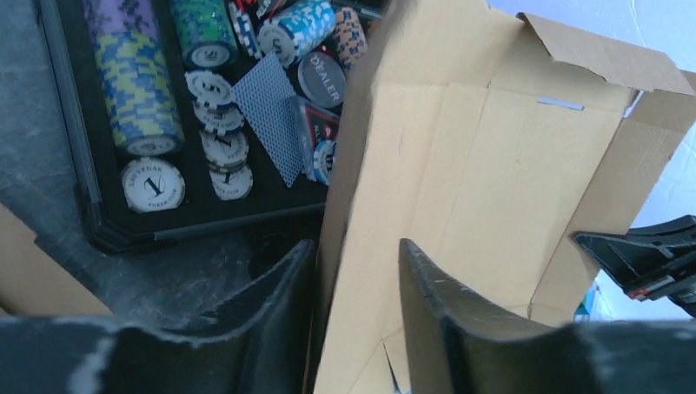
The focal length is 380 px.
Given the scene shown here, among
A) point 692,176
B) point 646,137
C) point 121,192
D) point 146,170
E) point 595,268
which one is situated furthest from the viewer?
point 692,176

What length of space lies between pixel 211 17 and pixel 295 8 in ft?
0.275

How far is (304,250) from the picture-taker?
0.126m

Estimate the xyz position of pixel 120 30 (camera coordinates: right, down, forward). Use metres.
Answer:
(-0.135, -0.099, 0.226)

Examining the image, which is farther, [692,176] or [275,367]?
[692,176]

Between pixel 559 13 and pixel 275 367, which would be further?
pixel 559 13

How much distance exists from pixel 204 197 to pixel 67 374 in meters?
0.226

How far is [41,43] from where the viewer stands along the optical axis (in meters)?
0.257

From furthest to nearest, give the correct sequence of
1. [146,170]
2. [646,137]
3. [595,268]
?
1. [595,268]
2. [646,137]
3. [146,170]

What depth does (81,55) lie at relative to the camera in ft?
0.721

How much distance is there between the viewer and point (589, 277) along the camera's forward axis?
45.2 cm

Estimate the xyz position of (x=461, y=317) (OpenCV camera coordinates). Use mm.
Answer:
(22, 24, 72)

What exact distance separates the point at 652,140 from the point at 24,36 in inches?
20.95

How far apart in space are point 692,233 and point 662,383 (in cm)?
50.1

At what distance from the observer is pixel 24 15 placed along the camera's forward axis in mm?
255

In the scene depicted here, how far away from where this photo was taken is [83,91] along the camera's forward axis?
0.216 m

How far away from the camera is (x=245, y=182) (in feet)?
0.911

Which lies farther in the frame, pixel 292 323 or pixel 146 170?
pixel 146 170

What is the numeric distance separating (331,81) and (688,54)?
0.588 m

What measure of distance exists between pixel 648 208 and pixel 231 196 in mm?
768

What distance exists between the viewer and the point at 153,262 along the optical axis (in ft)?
0.876

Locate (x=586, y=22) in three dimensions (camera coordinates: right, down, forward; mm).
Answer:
(400, -292, 610)

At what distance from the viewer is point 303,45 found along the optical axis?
313 mm
